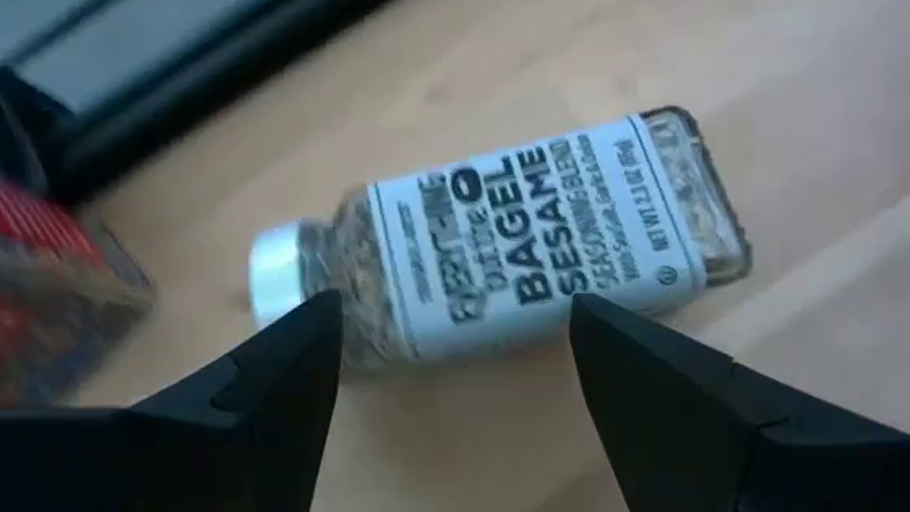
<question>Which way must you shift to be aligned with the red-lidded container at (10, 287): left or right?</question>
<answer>left</answer>
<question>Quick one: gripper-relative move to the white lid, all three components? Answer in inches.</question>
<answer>1.5 in to the left, 0.0 in up, 0.5 in forward</answer>
